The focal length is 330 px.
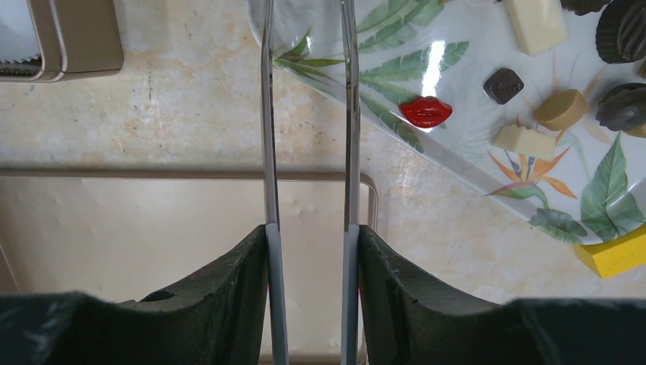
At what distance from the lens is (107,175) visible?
24.9 centimetres

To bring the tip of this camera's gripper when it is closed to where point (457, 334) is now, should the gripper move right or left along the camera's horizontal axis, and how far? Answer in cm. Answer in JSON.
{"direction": "right", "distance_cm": 2.3}

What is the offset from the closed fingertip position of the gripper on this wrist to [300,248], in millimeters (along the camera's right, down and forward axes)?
(-15, 31, 119)

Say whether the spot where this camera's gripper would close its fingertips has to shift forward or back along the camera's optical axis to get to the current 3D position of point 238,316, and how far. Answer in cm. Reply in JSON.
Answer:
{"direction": "back", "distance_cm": 6.8}

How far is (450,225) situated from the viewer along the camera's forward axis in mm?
256

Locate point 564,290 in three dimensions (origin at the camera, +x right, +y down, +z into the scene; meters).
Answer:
(0.202, 0.089, 0.274)

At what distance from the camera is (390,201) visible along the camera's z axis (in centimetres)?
25.0

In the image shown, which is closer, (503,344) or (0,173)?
(503,344)

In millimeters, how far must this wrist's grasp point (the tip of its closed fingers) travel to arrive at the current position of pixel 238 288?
70

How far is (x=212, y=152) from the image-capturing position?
0.242 m

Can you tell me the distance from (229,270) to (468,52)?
0.193 m

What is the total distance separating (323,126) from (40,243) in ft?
0.860

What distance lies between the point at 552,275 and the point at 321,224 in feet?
0.643

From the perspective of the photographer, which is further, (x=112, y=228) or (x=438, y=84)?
(x=112, y=228)

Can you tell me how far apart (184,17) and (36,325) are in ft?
0.728

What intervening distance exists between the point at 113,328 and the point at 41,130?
0.281 metres

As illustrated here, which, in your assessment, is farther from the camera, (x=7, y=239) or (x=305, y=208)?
(x=7, y=239)

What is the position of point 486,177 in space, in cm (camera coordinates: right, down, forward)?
(11.5, -0.5, 23.0)

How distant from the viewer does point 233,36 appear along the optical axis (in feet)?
0.692

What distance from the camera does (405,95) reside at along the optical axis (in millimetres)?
215

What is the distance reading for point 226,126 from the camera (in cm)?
23.4

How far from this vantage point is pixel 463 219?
9.96 inches

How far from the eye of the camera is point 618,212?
0.773 feet

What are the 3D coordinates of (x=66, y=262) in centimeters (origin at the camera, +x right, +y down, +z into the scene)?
(-22.4, 6.8, 28.4)

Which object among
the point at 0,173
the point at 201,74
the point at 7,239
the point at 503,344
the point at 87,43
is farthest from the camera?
the point at 7,239

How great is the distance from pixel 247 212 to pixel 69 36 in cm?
15.1

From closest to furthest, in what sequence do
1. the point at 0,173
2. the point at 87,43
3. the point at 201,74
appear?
the point at 87,43 < the point at 201,74 < the point at 0,173
